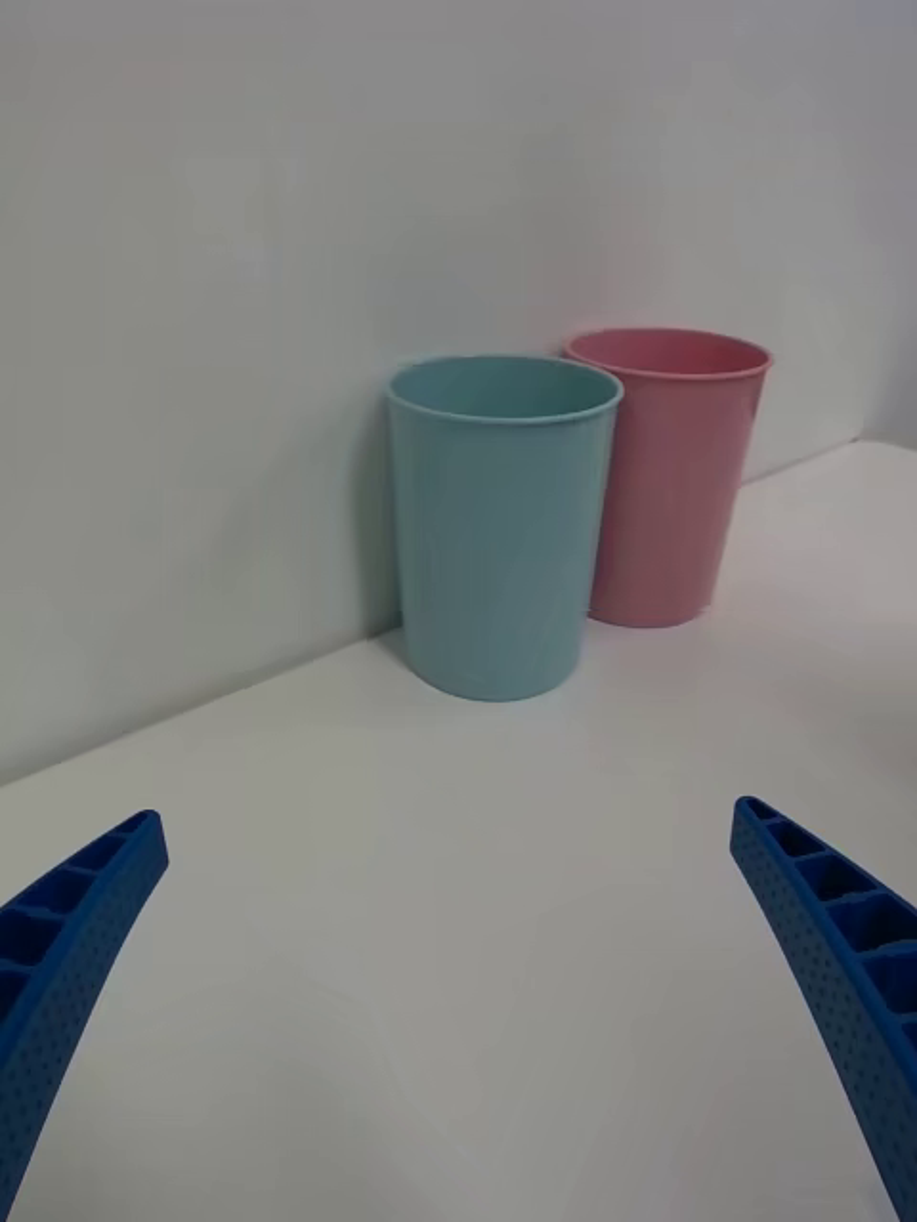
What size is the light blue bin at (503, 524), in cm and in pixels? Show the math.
Actual size ≈ 26.9 cm
Edges: (505, 356), (505, 701)
Size in pixels = 701 - 356 = 345 px
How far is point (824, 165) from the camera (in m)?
0.752
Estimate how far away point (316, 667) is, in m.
0.612
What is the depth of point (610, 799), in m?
0.486
